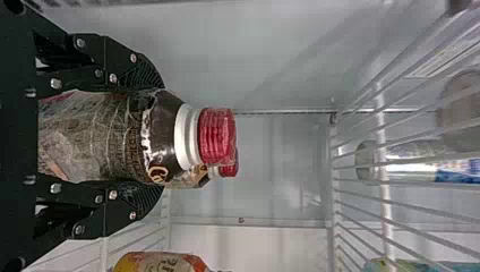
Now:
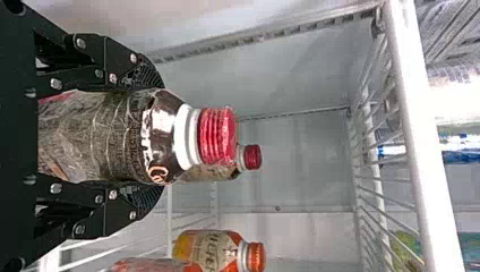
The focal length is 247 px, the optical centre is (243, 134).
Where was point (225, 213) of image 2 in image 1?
[178, 224]
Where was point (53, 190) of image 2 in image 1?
on the gripper
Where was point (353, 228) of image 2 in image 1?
[327, 247]
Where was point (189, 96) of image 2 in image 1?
hidden
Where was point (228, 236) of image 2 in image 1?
[188, 264]
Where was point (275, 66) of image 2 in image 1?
[285, 43]
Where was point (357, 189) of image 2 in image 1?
[334, 204]
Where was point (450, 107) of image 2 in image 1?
out of view
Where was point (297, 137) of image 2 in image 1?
[272, 140]
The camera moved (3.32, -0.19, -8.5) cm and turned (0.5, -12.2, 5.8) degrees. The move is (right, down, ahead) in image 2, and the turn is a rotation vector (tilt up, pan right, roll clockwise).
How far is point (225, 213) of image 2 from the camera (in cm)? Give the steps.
In image 1: (178, 224)
Lens distortion: small
With the camera's turn undone = (178, 224) rotated by (-0.5, 12.2, -5.8) degrees = (241, 227)
Parallax in x = 241 - 225 = 16 px
Pixels from centre = 241 - 243 = -2 px
Depth = (focal length · move right - pixels from centre · move ahead) / parallax = (247 · 3.32 - (-2) · (-8.5)) / 16 = (820.04 - 17) / 16 = 803.04 / 16 = 50.2 cm
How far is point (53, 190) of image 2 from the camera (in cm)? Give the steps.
In image 1: it moves with the camera, so can't triangulate
Estimated depth ≈ 8.8 cm
